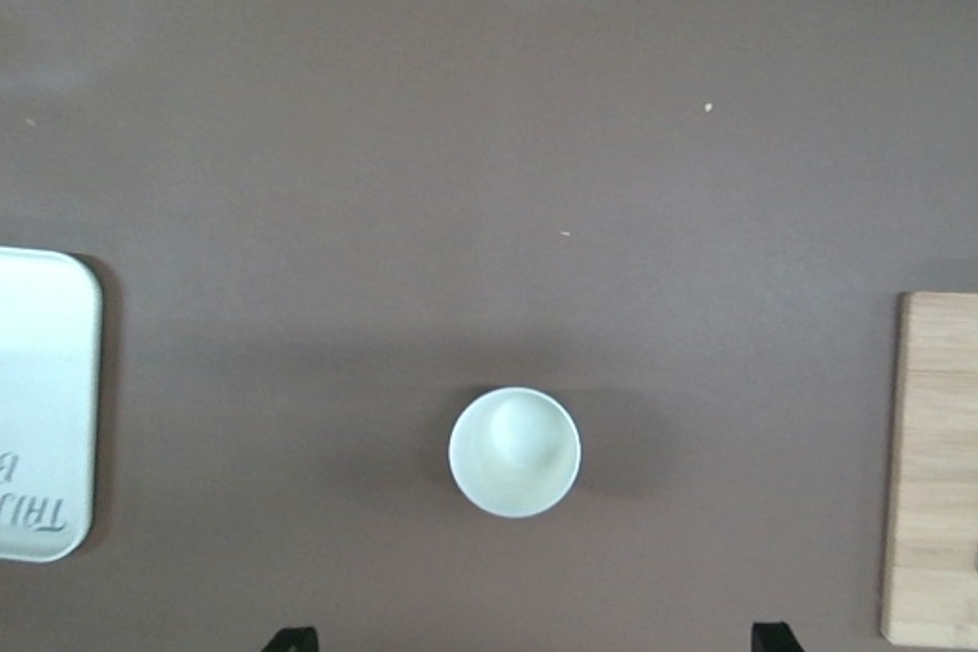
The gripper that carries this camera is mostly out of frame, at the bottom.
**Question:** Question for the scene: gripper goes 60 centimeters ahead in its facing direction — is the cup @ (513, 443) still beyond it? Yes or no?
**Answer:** No.

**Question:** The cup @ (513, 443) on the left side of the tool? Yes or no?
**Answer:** Yes.

